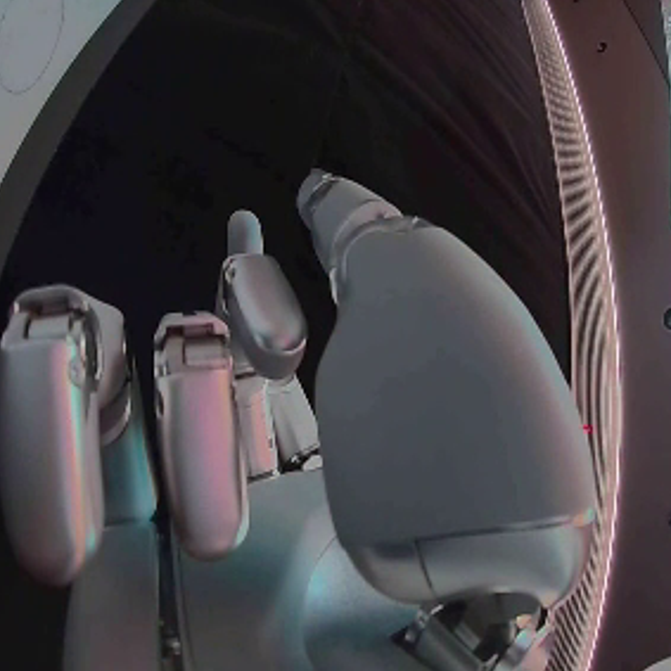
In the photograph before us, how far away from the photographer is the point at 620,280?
137.9cm

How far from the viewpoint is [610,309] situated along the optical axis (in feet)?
4.655

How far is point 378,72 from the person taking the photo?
2.830 feet

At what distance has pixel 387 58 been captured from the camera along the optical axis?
2.933ft

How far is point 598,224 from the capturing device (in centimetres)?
151.9

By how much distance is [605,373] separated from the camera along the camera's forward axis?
4.543 feet

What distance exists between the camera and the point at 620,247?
1.382 metres

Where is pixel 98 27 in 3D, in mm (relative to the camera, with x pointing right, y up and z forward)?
(-202, 199, 170)

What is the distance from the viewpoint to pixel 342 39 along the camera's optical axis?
0.797m

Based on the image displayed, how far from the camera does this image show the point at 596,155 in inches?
60.57
